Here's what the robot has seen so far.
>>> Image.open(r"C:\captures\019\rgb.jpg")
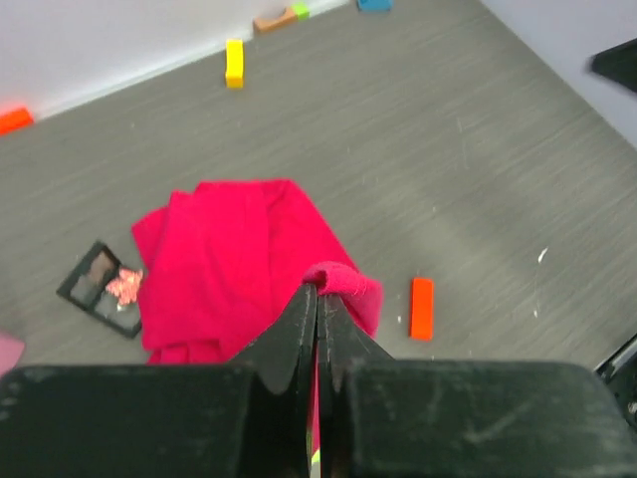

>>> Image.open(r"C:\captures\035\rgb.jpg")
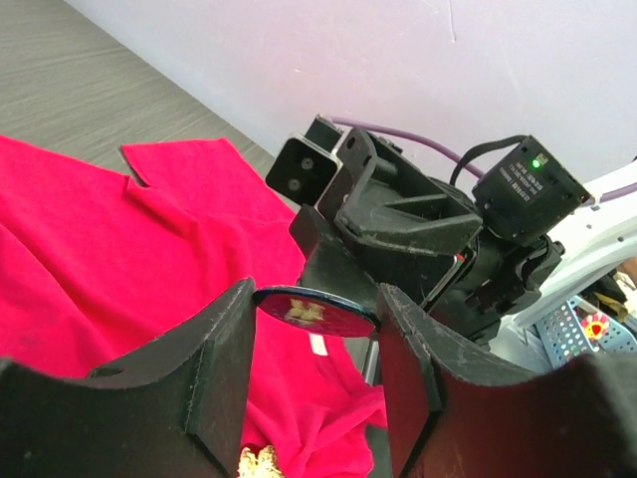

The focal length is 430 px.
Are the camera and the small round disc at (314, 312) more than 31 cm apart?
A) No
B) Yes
A

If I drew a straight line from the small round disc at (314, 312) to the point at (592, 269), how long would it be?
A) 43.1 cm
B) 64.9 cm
A

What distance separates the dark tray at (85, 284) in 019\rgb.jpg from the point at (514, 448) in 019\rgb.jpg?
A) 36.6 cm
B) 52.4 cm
B

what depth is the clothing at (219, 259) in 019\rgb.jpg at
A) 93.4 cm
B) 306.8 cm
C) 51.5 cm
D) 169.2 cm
C

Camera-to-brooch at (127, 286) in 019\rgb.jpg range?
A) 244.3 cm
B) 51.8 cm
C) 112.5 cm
B

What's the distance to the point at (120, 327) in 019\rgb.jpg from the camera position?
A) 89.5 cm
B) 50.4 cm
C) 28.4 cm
B

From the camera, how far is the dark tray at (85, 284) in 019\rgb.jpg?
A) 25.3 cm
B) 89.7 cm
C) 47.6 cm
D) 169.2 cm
C

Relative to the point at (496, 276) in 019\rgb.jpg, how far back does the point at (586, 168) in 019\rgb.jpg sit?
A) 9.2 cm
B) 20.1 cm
A

